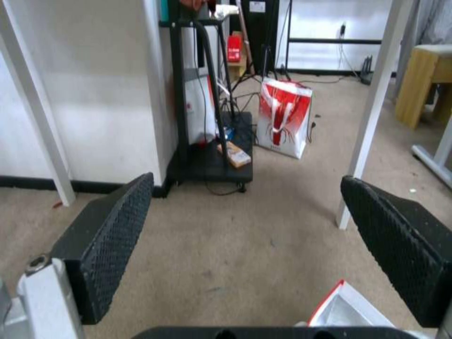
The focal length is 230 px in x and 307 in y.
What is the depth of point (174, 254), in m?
0.849
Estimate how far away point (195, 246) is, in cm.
87.5
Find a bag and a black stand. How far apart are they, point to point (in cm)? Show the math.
Bag: at (285, 105), depth: about 127.5 cm
Black stand: at (198, 163), depth: about 115.3 cm
Offset in the image plane: about 52.9 cm
Depth offset = 127.5 - 115.3 = 12.2 cm
Distance = sqrt(offset in the image plane^2 + depth offset^2) = sqrt(52.9^2 + 12.2^2) = 54.3 cm
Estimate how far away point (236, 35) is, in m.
2.549
